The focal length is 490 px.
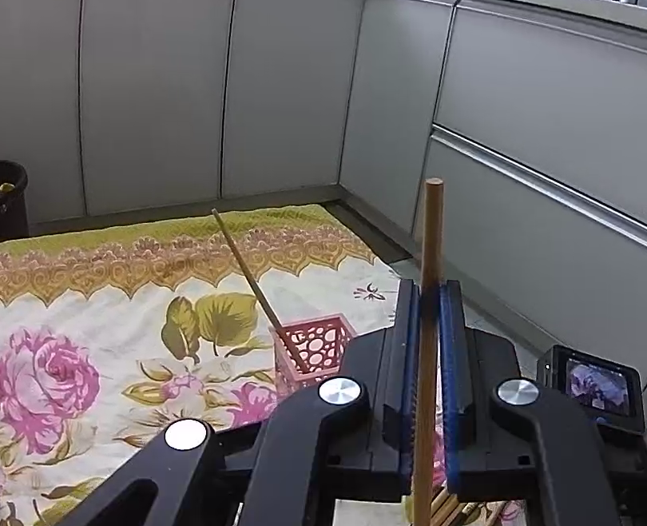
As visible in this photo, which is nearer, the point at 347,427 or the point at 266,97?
the point at 347,427

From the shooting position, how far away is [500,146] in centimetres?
97.2

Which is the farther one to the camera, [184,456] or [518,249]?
[518,249]

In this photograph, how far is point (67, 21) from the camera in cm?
93.5

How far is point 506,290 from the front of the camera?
3.440 feet

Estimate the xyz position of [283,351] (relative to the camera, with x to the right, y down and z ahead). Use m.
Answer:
(-0.037, 0.078, 0.432)

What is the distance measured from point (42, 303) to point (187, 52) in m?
0.802

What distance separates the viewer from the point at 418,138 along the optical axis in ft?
3.923

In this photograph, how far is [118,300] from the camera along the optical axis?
0.598 meters

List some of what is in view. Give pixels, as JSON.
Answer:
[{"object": "black bin", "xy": [7, 211]}, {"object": "pink perforated holder", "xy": [314, 352]}, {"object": "wooden chopstick", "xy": [431, 237]}]

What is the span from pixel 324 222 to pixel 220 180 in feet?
2.053

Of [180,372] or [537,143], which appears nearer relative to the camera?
[180,372]

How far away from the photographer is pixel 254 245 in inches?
29.64

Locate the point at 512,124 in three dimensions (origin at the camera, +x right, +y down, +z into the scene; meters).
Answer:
(0.385, -0.282, 0.929)

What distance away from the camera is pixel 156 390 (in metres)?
0.493

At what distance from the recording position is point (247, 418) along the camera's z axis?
1.575ft

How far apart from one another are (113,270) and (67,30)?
682 mm

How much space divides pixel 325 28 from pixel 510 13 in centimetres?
57.2
